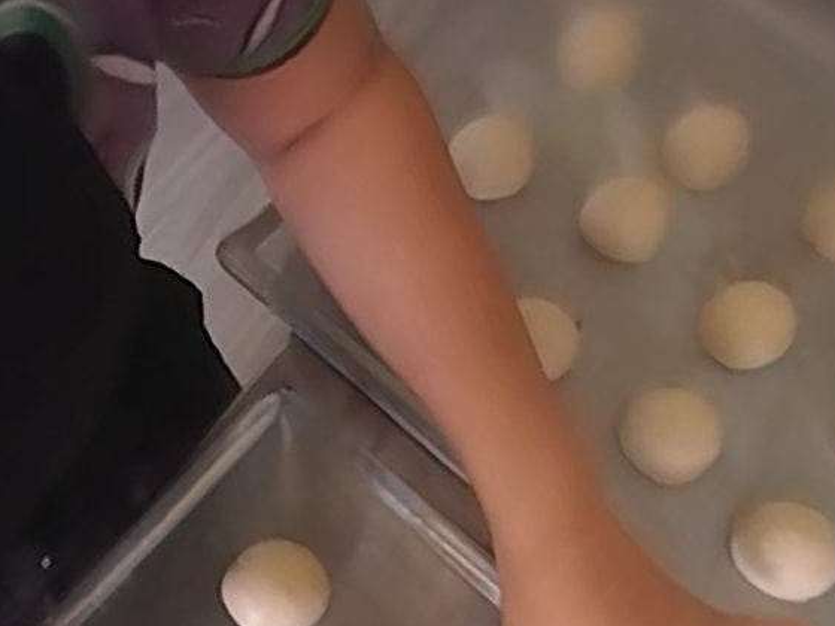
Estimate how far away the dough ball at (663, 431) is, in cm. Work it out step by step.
Endpoints: (617, 436), (723, 436)
Real size: about 4.8 cm
Size in the image = 723 - 617 = 106 px
Focal length: about 960 px
Depth = focal length * real size / size in the image = 960 * 4.8 / 106 = 43.5 cm
